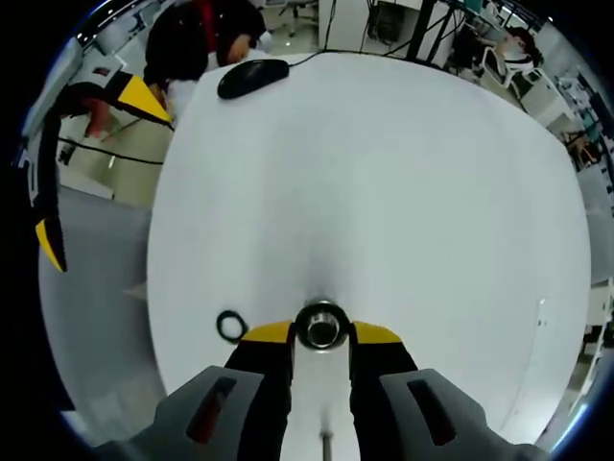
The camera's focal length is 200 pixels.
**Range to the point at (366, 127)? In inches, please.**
8.3 in.

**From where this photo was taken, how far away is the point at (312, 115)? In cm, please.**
Looks like 21.5 cm.

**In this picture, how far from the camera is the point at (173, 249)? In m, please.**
Depth: 0.191 m.

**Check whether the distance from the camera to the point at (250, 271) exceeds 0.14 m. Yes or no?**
Yes.

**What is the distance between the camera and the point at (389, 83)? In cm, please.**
Approximately 22.7 cm.

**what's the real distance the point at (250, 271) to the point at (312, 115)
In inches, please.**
Around 7.4 in, point to point.

